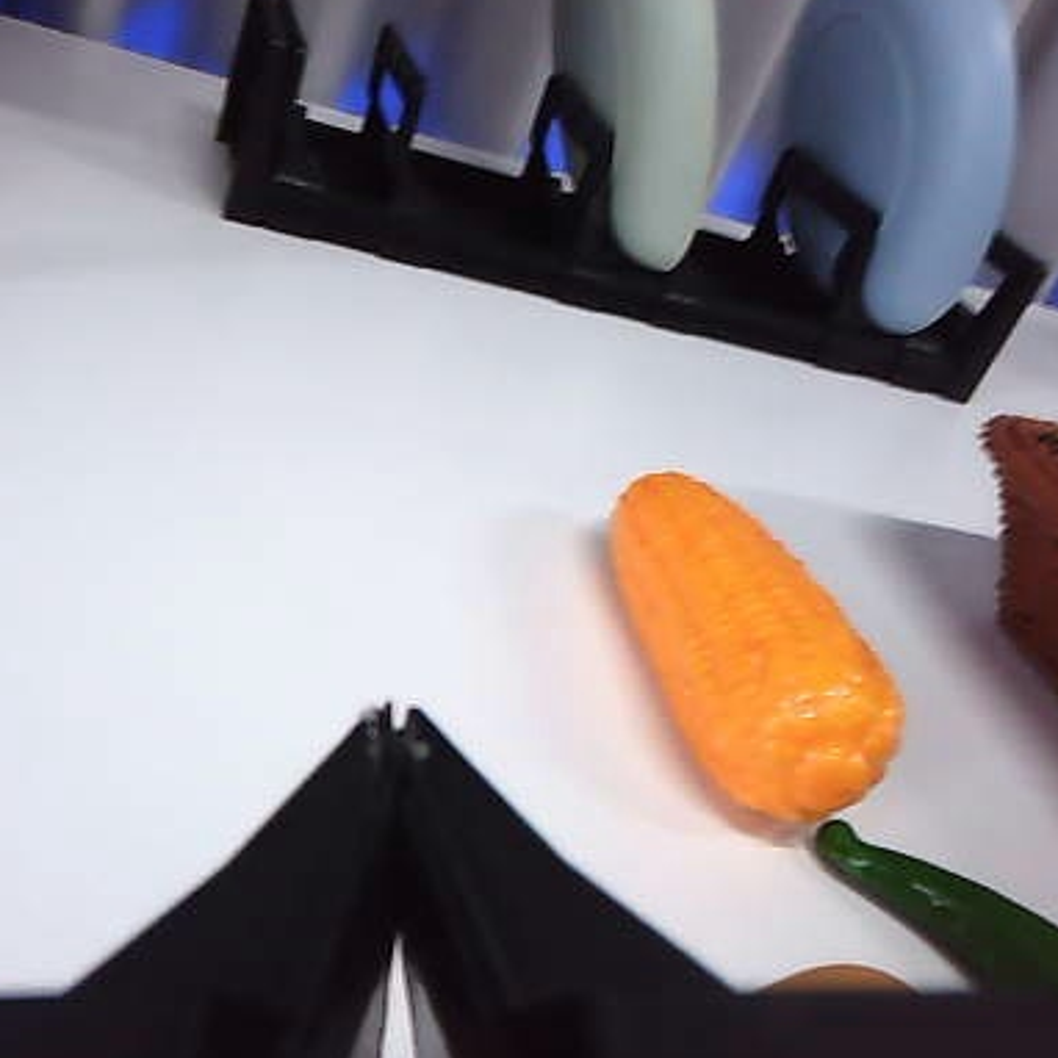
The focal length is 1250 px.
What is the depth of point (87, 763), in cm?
26.8
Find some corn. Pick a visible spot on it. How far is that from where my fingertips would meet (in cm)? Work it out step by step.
Where the fingertips would meet: at (394, 751), depth ≈ 13.3 cm
Corn: at (751, 643), depth ≈ 31.3 cm
Ahead = object depth − fingertip depth = 31.3 − 13.3 = 18.0 cm
Right of the fingertips ≈ 8.9 cm
Down from the fingertips ≈ 1.0 cm
Distance = √(ahead² + right² + down²) = √(18.0² + 8.9² + 1.0²) = 20.1 cm
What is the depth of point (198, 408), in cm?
40.5
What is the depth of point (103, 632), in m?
0.30
